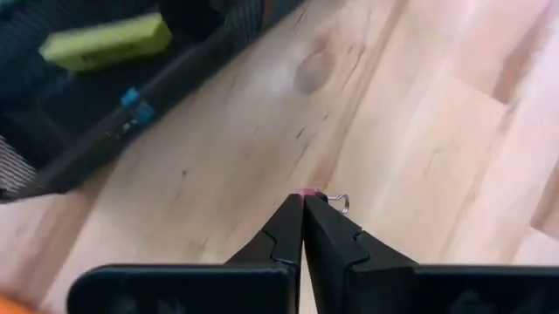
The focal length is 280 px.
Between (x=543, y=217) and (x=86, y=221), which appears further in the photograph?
(x=543, y=217)

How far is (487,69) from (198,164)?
0.561 ft

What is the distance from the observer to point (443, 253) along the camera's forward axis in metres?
0.16

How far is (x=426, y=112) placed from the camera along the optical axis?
15.7 centimetres

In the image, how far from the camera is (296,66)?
0.15 metres

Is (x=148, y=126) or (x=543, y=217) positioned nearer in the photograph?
(x=148, y=126)

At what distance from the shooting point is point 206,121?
0.14m

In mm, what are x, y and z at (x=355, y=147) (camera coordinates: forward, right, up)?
(151, 40, 6)

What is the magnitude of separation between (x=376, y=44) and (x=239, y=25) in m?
0.08

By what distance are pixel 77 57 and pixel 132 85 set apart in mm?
23

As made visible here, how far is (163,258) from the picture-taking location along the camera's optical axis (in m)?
0.14

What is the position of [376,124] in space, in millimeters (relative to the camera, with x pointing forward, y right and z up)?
(153, 51, 19)

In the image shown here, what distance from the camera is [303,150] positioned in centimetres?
14.8

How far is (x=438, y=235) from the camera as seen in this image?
0.16m

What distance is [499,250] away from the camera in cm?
16.2

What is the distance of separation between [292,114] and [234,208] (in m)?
0.06

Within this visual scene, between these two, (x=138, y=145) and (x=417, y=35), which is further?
(x=417, y=35)

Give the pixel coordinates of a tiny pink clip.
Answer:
(305, 192)
